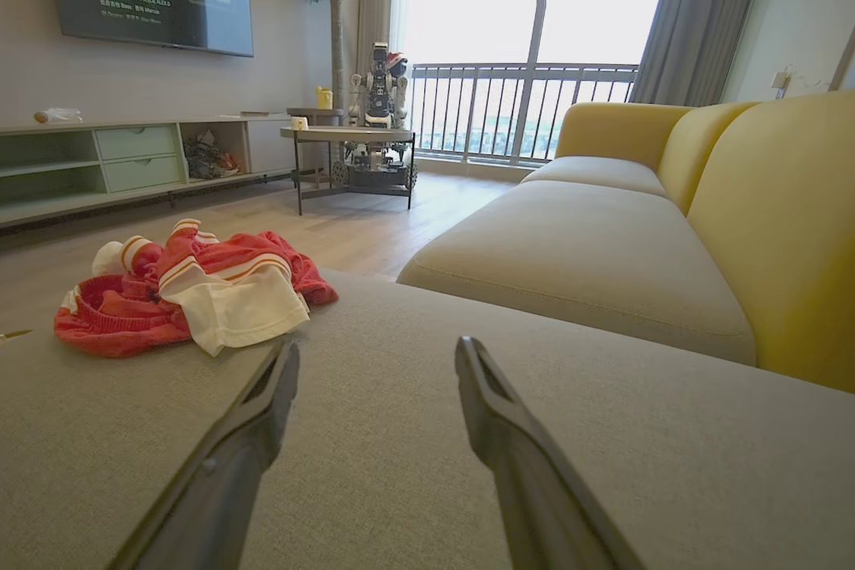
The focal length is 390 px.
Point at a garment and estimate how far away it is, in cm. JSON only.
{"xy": [206, 290], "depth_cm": 36.2}
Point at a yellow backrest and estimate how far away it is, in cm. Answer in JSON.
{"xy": [783, 210], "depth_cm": 61.9}
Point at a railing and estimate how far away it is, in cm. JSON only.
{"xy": [487, 108], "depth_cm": 366.5}
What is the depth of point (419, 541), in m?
0.21
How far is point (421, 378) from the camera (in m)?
0.33
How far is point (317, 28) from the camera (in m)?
3.21
